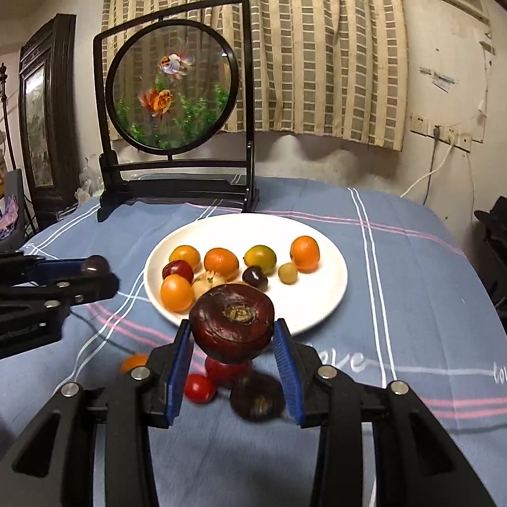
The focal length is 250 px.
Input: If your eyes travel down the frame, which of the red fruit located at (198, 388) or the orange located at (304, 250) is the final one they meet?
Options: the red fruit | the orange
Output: the red fruit
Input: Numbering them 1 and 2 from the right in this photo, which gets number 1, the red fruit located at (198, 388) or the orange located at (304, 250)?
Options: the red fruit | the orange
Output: the orange
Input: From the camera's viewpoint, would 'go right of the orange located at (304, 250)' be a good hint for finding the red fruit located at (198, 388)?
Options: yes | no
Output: no
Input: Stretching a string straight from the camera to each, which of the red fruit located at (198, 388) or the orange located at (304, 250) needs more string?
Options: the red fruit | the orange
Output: the orange
